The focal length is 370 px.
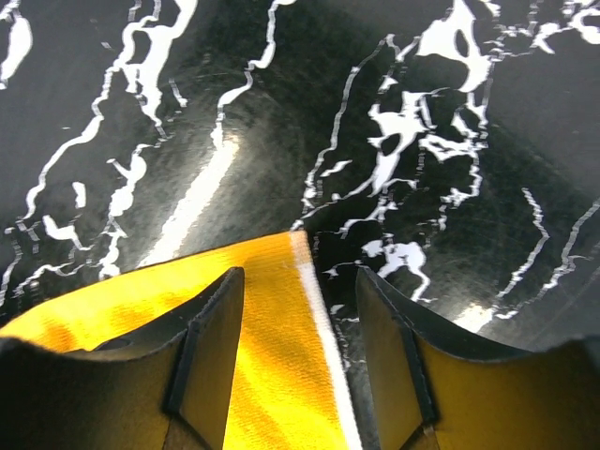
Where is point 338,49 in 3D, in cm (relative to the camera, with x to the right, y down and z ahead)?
(1.3, -6.7, 13.7)

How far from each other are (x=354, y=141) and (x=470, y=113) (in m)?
0.04

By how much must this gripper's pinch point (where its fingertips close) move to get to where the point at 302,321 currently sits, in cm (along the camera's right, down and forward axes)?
(0.1, 2.0, 0.7)

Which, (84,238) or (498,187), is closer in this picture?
(498,187)

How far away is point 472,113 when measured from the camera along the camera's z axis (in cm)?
13.6

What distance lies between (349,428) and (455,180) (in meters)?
0.12

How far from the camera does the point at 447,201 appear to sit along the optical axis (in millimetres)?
143

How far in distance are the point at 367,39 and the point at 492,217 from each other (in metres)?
0.08

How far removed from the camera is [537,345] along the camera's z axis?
0.15m

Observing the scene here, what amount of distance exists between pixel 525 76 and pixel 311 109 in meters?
0.08

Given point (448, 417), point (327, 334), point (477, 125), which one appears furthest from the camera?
point (327, 334)

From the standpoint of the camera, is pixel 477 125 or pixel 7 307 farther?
pixel 7 307

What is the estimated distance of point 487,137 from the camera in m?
0.14

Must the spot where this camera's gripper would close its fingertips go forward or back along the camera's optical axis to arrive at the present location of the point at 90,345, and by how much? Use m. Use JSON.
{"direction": "forward", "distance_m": 0.021}

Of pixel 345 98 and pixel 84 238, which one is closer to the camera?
pixel 345 98

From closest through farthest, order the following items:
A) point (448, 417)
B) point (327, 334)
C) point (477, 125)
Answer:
point (448, 417) → point (477, 125) → point (327, 334)

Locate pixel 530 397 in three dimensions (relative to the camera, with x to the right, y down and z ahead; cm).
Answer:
(2.6, 1.9, 4.2)

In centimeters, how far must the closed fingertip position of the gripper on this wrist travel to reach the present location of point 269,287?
1.5

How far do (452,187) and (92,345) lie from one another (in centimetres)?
17.4

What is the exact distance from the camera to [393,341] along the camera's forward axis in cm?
8.9

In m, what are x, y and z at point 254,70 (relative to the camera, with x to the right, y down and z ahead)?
(-0.019, -0.061, 0.142)

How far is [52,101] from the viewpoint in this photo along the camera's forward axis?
0.15 metres

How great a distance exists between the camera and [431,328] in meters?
0.08

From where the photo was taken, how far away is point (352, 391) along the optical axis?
163mm

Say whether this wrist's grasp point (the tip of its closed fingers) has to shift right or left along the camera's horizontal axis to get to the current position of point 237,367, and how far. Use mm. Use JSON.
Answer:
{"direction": "left", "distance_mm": 28}

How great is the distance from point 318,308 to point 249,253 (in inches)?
1.46

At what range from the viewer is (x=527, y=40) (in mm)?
129
